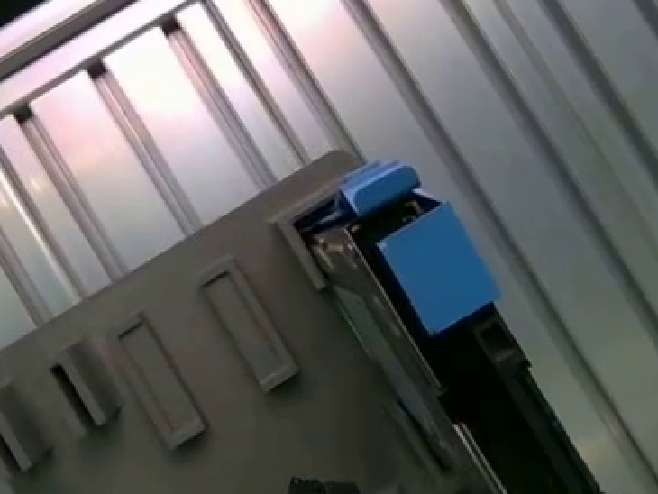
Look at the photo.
camera-to-surface at (392,157) distance: 331 millimeters
distance from camera to the surface at (584,258): 340 millimeters
the surface at (71,356)/the surface at (428,237) farther from lens: the surface at (71,356)
